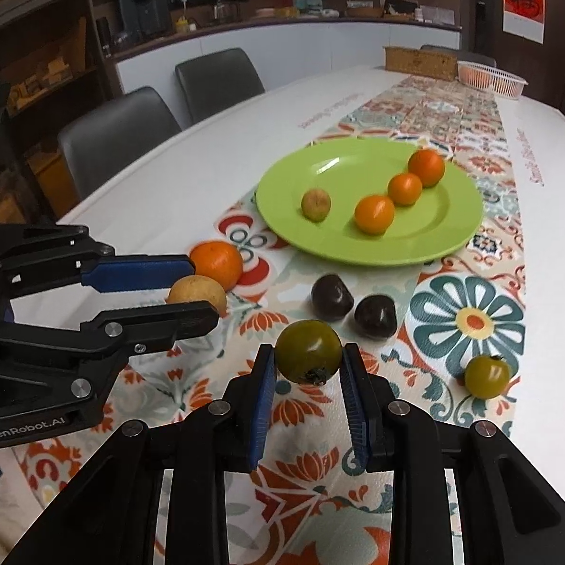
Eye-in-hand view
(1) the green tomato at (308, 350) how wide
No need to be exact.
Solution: 27 millimetres
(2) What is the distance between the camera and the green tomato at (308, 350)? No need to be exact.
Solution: 109 millimetres
